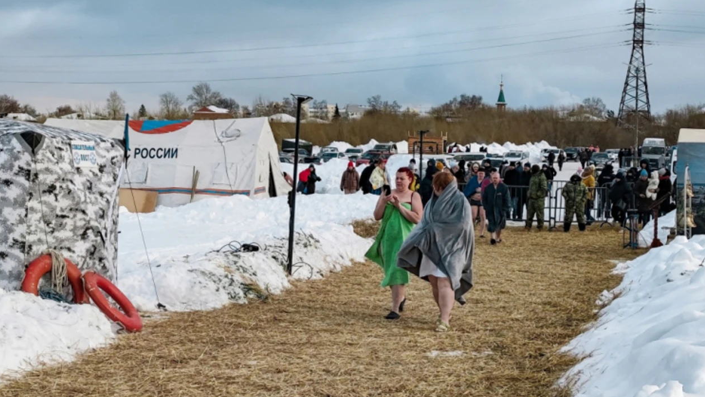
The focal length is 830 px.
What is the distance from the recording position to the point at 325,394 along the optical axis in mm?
5635

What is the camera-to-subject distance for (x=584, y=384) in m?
5.47

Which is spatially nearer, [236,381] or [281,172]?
[236,381]

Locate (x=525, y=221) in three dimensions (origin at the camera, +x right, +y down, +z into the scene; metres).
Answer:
(4.61, 0.62, 22.65)

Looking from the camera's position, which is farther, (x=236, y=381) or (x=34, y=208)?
(x=34, y=208)

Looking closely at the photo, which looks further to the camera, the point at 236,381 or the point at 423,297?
the point at 423,297

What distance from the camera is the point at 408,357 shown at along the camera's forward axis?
684 cm

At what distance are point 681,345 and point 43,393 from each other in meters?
4.00

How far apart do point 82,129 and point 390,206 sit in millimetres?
18593

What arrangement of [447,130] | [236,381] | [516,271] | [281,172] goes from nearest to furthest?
[236,381], [516,271], [281,172], [447,130]

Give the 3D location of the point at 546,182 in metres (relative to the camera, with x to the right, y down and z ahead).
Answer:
(4.73, -0.38, 20.80)

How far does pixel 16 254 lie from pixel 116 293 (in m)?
0.98

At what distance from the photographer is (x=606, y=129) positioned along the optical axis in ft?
252

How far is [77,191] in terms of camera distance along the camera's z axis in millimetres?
8092

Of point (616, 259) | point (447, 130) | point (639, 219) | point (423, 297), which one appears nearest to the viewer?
point (423, 297)

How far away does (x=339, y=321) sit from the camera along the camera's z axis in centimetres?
848

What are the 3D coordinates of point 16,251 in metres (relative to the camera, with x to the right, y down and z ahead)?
(-3.10, 0.49, 7.48)

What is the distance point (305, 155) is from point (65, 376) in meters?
39.5

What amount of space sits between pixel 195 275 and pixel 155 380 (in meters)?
3.51

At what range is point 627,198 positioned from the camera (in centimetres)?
1901

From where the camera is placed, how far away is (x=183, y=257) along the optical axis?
11.8 metres

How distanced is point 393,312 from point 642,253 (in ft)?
30.6

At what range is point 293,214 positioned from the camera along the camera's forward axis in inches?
424
